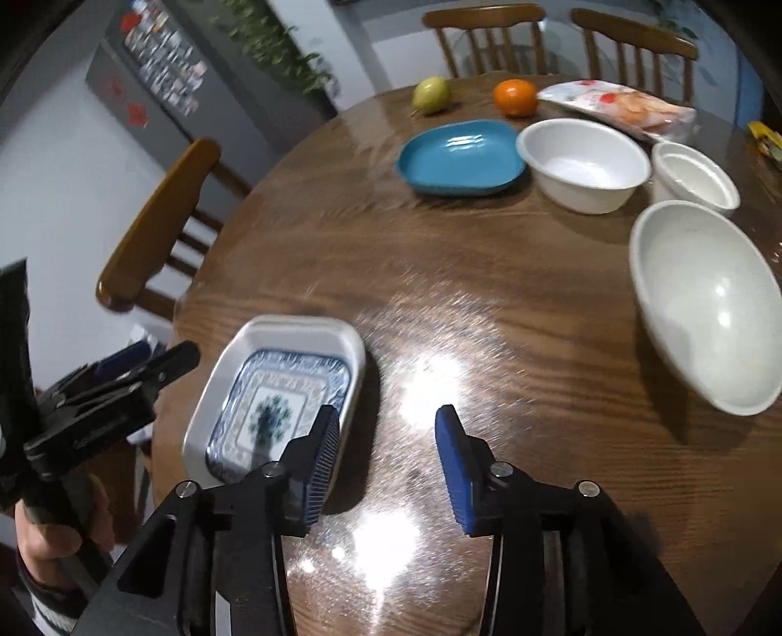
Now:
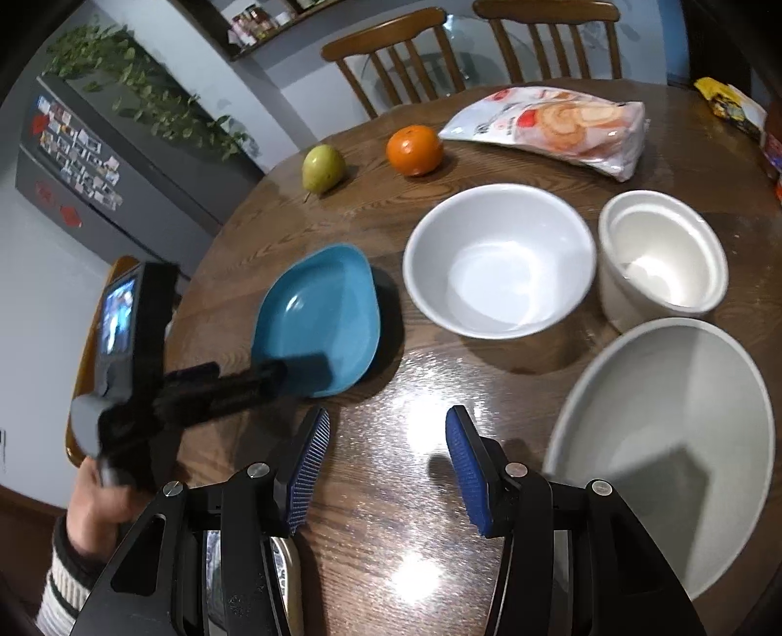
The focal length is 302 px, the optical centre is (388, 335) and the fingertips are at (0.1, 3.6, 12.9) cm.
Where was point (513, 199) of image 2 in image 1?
[596, 132]
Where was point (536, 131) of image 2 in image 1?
[613, 106]
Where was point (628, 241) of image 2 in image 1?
[673, 175]
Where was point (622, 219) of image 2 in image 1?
[669, 158]
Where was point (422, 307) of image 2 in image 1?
[532, 163]
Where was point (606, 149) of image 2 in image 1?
[661, 128]
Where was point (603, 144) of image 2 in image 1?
[660, 124]
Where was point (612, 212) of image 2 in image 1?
[662, 149]
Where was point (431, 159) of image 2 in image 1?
[529, 107]
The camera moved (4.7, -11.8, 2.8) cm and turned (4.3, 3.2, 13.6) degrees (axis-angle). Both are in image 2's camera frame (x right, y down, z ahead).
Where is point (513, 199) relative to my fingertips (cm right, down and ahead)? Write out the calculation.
Same point in image 1: (596, 132)
Lens distortion: too large to triangulate
Depth ~ 17.6 cm
Right of the camera ~ 8.5 cm
Down from the camera ~ -9.1 cm
Offset = (right, down, depth) - fingertips = (8.5, -9.1, 17.6) - (0.1, 3.6, 12.9) = (8.4, -12.7, 4.7) cm
If I closed now, would that point be between the fingertips? no
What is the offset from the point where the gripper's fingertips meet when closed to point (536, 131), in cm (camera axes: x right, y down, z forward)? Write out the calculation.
Same point in image 1: (613, 106)
Lens distortion: too large to triangulate
Depth ~ 20.3 cm
Right of the camera ~ 13.5 cm
Down from the camera ~ -18.5 cm
Offset = (right, down, depth) - fingertips = (13.5, -18.5, 20.3) - (0.1, 3.6, 12.9) = (13.4, -22.1, 7.4) cm
If I closed now, would that point be between the fingertips? no
